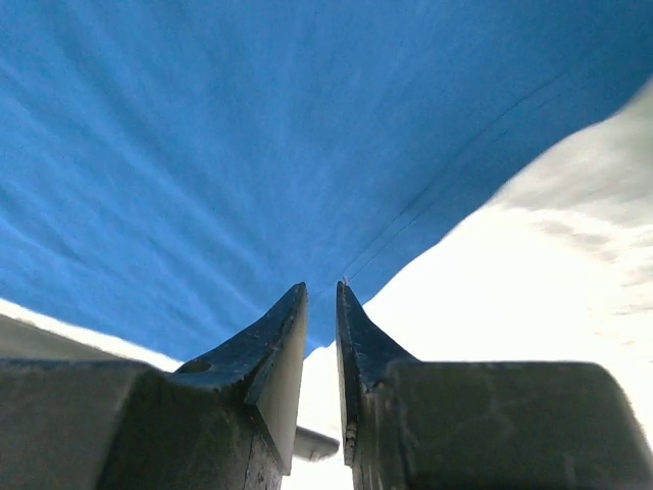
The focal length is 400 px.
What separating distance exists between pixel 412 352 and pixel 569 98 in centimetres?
18.7

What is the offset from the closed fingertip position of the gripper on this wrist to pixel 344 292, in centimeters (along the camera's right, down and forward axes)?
(0.8, -0.2, -1.6)

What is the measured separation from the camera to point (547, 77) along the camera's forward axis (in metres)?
0.133

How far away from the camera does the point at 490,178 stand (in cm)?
16.5

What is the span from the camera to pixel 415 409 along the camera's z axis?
0.103ft

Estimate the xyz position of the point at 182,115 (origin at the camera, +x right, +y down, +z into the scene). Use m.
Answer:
(-0.064, -0.053, 0.166)

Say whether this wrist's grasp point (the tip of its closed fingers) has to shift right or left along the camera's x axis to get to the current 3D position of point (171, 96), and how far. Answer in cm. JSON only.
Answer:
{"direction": "left", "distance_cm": 6.0}

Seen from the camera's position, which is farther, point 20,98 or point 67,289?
point 67,289

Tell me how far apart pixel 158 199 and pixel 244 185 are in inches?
1.97

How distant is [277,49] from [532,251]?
14.5cm

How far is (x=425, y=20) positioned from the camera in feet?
0.417

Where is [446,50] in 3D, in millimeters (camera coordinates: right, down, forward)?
(37, -64, 132)

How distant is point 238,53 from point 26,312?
1.008 feet

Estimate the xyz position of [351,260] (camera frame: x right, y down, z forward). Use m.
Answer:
(0.009, 0.009, 0.215)

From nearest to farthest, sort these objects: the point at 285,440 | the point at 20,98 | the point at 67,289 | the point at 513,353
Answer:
the point at 285,440
the point at 20,98
the point at 513,353
the point at 67,289

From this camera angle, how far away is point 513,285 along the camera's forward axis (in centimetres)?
21.0

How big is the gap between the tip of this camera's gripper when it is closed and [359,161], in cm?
5.8

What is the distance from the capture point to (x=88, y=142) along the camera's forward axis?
18.4 cm

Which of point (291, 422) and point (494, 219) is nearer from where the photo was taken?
point (291, 422)

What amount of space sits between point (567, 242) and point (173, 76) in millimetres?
184

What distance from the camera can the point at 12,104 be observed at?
0.176m

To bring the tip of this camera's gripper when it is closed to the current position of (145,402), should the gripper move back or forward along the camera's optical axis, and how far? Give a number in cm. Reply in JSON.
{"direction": "back", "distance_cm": 11.5}

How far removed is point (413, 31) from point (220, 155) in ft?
0.312

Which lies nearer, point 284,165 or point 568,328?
point 284,165

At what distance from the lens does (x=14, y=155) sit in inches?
7.78

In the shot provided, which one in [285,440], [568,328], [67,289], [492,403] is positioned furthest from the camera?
[67,289]

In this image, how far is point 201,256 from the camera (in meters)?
0.233
